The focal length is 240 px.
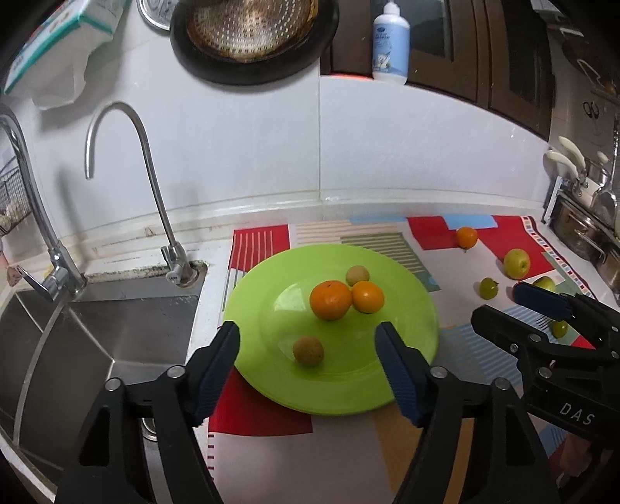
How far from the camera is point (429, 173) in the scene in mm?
379

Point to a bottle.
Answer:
[391,39]

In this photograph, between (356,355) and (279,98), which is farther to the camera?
(279,98)

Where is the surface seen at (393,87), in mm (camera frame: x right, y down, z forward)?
(133, -273, 277)

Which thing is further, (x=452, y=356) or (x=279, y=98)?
(x=279, y=98)

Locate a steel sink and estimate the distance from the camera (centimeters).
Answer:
[116,322], 28.8 centimeters

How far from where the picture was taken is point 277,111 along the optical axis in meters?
0.291

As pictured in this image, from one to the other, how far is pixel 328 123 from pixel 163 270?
34.8cm

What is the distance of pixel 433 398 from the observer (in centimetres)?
6.2

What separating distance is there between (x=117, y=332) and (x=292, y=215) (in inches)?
14.68

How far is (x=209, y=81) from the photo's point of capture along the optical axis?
243 millimetres

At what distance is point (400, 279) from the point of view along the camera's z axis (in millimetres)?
272

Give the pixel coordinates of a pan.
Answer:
(252, 39)

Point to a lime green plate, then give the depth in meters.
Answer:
(271, 295), 0.269 meters

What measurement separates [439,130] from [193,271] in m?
0.476

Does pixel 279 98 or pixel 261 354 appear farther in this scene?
pixel 279 98

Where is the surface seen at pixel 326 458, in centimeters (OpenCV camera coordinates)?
(1.4, 14.9, 13.7)

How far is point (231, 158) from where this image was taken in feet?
1.068

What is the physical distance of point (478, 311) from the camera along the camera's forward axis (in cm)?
11.6

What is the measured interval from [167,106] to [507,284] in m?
0.587

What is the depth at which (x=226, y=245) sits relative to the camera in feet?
1.212
